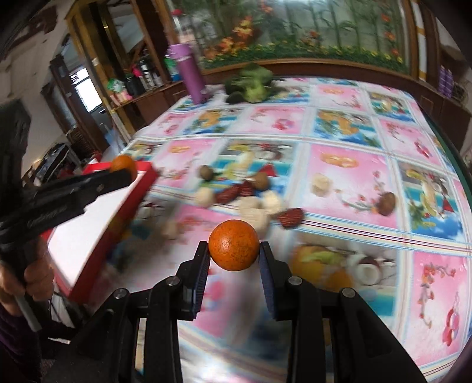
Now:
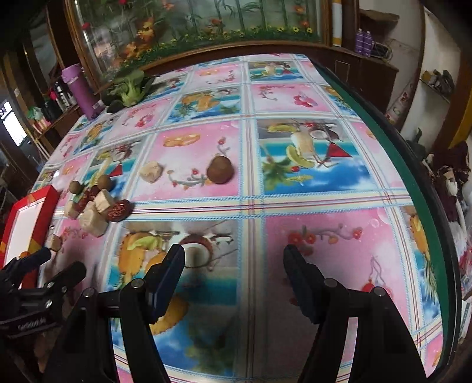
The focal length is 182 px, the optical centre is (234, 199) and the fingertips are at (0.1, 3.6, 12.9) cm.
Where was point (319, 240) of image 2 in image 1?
[436, 274]
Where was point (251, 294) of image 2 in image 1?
[401, 308]
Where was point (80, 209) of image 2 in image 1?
[221, 200]
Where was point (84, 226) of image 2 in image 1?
[253, 226]
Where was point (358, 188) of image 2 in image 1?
[457, 239]
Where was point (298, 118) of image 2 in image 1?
[423, 167]
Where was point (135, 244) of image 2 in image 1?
[312, 257]
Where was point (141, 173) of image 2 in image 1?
[314, 185]
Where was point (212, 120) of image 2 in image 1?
[361, 148]
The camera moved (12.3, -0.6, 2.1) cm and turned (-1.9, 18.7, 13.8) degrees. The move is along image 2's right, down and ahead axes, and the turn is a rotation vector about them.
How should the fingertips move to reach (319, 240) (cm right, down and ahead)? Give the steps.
Match in image 1: (436, 274)
Lens distortion: too large to triangulate
Depth by eye ~ 13.0 cm
Right of the camera ~ 6.8 cm
Down from the camera ~ 3.3 cm
From the fingertips = (right, down, depth) - fingertips = (6.8, 3.3, 13.0) - (0.1, 3.6, 12.9) = (6.7, -0.3, 0.1) cm
Would the fingertips close on that exact spot? no
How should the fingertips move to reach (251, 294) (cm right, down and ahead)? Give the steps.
Match in image 1: (401, 308)
Lens distortion: too large to triangulate
Depth by eye ~ 11.5 cm
Right of the camera ~ 1.2 cm
Down from the camera ~ 6.7 cm
From the fingertips = (right, down, depth) - fingertips = (1.2, 6.7, 11.5) - (0.1, 3.6, 12.9) = (1.1, 3.1, -1.4) cm
Would the fingertips close on that exact spot? no
